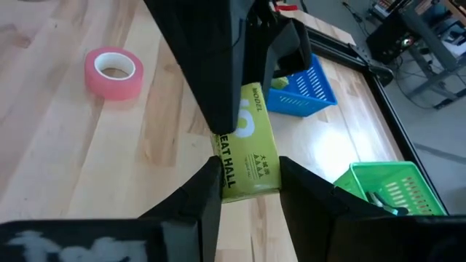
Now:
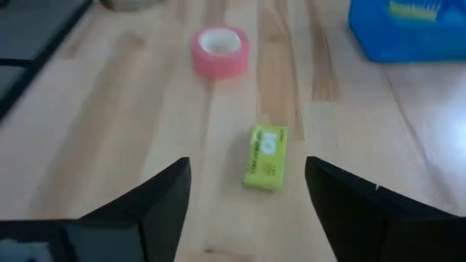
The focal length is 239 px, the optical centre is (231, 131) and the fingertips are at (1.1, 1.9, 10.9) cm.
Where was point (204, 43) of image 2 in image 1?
[99, 64]
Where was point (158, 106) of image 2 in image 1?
[37, 118]
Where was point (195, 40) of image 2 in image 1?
[89, 59]
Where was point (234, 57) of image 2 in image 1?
[126, 83]
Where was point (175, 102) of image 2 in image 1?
[57, 116]
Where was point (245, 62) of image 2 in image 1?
[137, 89]
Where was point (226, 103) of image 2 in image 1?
[112, 124]
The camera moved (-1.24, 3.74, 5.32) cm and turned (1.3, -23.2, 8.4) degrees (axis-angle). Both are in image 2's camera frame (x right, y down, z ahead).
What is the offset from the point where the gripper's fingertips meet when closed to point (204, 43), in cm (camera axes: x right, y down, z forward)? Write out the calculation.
Same point in image 1: (99, 64)
Lens distortion: small
Corrected for the turn = (99, 64) rotated by (-1.3, 23.2, -8.4) degrees = (201, 89)
Parallax in y = 89 - 43 = 46 px
Pixels from centre = 89 - 131 = -42 px
Depth = (focal length * move down - pixels from centre * move ahead) / parallax = (239 * 3.74 - (-42) * 5.32) / 46 = (893.86 - (-223.44)) / 46 = 1117.3 / 46 = 24.3 cm
Right of the camera = (x - centre x) * depth / focal length = (204 - 231) * 24.3 / 239 = -2.7 cm
Down from the camera = (y - centre y) * depth / focal length = (43 - 131) * 24.3 / 239 = -8.9 cm
Offset = (right, down, depth) - fingertips = (-2.7, -8.9, 24.3) - (1.1, 1.9, 10.9) = (-3.8, -10.8, 13.4) cm
Would the fingertips close on that exact spot? no
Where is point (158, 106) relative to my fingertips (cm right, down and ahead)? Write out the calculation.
Same point in image 1: (37, 118)
Lens distortion: small
Corrected for the turn = (37, 118) rotated by (-1.3, 23.2, -8.4) degrees = (163, 142)
Parallax in y = 142 - 106 = 36 px
Pixels from centre = 142 - 131 = 11 px
Depth = (focal length * move down - pixels from centre * move ahead) / parallax = (239 * 3.74 - 11 * 5.32) / 36 = (893.86 - 58.52) / 36 = 835.34 / 36 = 23.2 cm
Right of the camera = (x - centre x) * depth / focal length = (158 - 231) * 23.2 / 239 = -7.1 cm
Down from the camera = (y - centre y) * depth / focal length = (106 - 131) * 23.2 / 239 = -2.4 cm
Offset = (right, down, depth) - fingertips = (-7.1, -2.4, 23.2) - (1.1, 1.9, 10.9) = (-8.2, -4.3, 12.3) cm
Would the fingertips close on that exact spot? no
